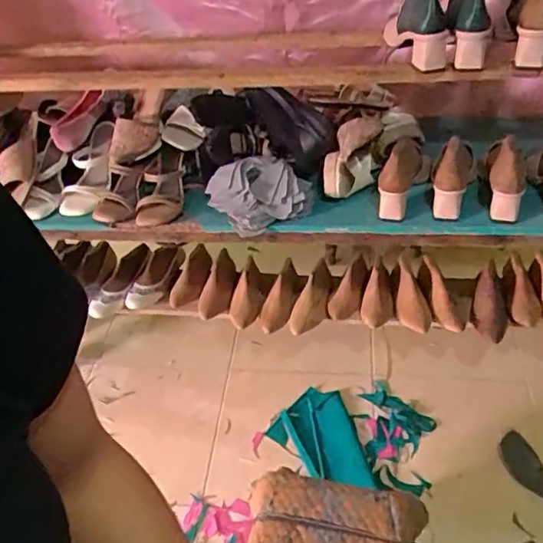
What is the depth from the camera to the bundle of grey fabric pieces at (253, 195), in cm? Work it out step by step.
Edges: (209, 206), (293, 171)
True size across the view ≈ 18.2 cm
Apparent size = √((293 - 209)² + (206 - 171)²) = 91 px
Focal length ≈ 580 px
Depth = focal length × true size / apparent size = 580 × 18.2 / 91 = 116.0 cm
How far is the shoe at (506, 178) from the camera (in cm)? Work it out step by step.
Edges: (506, 135), (510, 223)
True size across the view ≈ 17.0 cm
Apparent size = √((510 - 506)² + (223 - 135)²) = 88 px
Depth = focal length × true size / apparent size = 580 × 17.0 / 88 = 112.0 cm
